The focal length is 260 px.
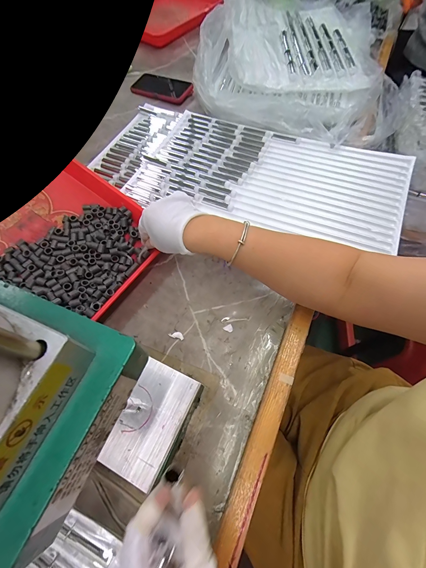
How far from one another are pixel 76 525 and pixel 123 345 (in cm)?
26.1

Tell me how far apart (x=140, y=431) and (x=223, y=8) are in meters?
0.983

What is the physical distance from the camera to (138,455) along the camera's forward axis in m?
0.282

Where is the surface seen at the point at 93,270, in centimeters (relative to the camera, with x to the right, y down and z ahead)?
(-19.6, -2.3, 42.4)

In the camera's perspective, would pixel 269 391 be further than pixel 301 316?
No

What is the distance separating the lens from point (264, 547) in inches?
13.09

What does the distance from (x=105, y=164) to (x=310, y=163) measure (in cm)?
42.9

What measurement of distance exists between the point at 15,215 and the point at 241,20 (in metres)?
0.739

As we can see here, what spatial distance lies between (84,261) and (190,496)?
36.0 centimetres

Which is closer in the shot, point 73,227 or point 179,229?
point 179,229

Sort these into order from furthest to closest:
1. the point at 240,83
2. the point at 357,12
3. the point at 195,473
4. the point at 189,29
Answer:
the point at 189,29, the point at 357,12, the point at 240,83, the point at 195,473

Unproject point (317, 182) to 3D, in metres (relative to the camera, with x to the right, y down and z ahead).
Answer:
(0.202, -0.197, 0.497)

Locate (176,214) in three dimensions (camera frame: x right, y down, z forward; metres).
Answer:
(-0.049, -0.093, 0.343)

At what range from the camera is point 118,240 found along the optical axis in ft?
1.451

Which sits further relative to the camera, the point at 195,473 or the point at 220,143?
the point at 220,143

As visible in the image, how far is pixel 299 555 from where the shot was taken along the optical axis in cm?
31.2

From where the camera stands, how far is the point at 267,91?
57.8cm

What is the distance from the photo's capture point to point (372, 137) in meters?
0.517

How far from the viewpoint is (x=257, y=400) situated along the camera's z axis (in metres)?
0.348

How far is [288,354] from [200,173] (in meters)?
0.377

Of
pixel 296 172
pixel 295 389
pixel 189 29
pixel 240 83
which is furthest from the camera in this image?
pixel 189 29

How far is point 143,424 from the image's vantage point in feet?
0.973

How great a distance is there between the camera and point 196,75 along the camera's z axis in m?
0.645
